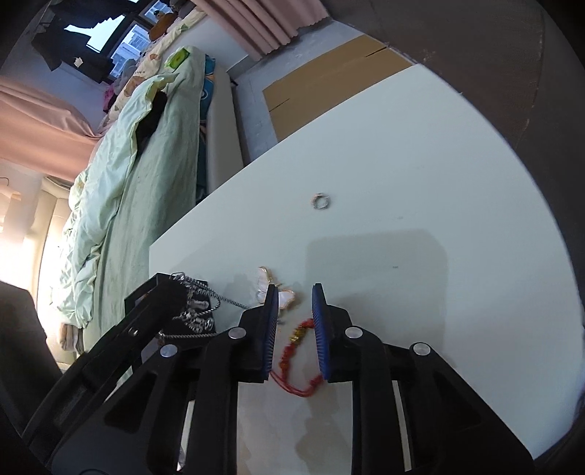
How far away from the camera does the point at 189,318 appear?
0.176 m

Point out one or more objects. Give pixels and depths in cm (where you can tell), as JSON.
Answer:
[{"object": "red cord bracelet", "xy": [298, 351]}, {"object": "butterfly brooch", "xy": [285, 299], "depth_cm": 16.6}, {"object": "small silver ring", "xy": [321, 201]}]

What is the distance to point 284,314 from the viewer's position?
164mm

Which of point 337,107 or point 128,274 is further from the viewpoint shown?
point 128,274

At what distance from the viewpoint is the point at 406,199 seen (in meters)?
0.136

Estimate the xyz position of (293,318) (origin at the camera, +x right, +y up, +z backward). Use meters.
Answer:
(0.000, -0.062, -0.159)

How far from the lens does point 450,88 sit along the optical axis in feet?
0.410

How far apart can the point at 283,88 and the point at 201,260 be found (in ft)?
3.556

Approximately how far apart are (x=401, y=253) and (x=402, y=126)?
0.329 ft

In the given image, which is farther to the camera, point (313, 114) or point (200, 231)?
point (313, 114)

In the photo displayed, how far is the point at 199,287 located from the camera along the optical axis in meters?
0.207

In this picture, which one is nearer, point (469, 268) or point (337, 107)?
point (469, 268)

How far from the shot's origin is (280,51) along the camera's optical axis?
1155mm

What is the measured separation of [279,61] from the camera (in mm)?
1115

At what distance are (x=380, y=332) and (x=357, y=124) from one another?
0.162m

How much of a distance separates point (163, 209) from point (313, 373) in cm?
39.8

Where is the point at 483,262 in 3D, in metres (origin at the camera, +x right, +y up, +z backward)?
(0.114, -0.017, -0.097)

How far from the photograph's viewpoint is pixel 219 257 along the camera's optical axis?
0.717 ft
